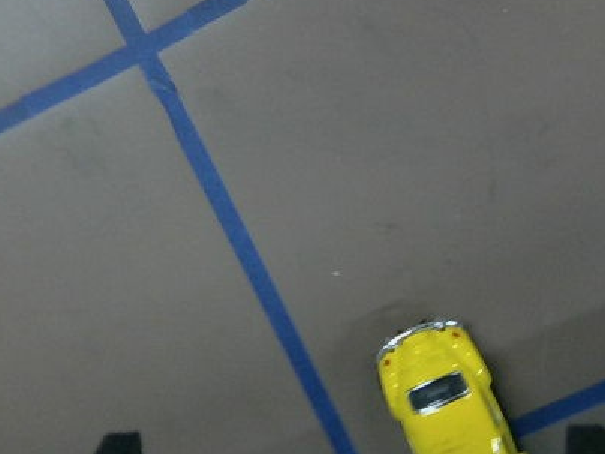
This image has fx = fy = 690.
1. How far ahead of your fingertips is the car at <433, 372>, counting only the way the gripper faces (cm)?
Roughly 14.0cm.
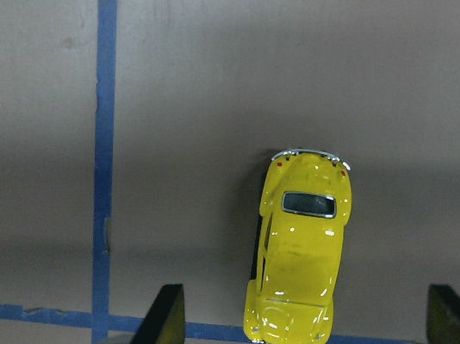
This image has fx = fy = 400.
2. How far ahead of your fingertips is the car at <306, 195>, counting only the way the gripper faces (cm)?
Roughly 3.0cm.
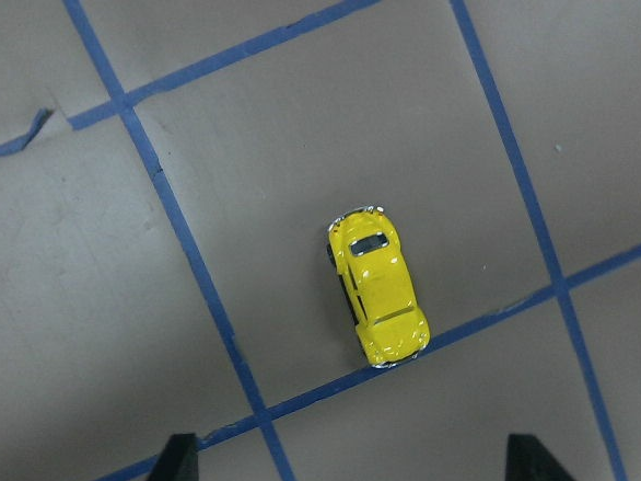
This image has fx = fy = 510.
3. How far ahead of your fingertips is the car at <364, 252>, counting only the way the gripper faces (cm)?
Roughly 17.6cm.
